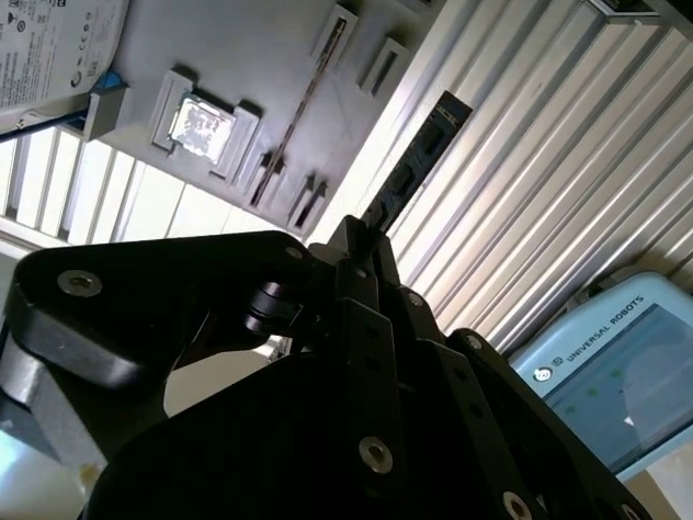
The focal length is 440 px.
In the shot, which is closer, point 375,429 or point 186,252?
point 375,429

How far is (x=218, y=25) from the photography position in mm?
273

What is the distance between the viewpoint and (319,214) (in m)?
0.34

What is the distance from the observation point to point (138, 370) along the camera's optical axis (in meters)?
0.07

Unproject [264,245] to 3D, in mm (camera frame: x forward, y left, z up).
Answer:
(106, 20, 4)

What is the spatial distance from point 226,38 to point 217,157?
7.7 cm

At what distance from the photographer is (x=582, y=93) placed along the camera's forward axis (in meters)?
0.30

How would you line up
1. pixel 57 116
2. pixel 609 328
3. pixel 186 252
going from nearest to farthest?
pixel 186 252
pixel 57 116
pixel 609 328

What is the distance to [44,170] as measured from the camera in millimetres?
327

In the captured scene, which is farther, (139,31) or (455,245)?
(455,245)

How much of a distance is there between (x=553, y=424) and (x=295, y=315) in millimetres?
63

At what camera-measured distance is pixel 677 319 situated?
1.184ft

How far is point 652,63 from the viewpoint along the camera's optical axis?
0.29 metres

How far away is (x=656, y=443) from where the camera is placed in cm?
44.3

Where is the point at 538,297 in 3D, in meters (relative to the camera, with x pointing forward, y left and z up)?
(0.389, -0.173, -0.034)

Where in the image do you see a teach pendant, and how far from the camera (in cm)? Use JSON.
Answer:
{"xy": [610, 371], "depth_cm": 39.0}

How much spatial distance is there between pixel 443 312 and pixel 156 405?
13.62 inches

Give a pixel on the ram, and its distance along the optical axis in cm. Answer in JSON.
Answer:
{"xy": [418, 164], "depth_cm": 12.8}

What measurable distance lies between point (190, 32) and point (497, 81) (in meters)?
0.21
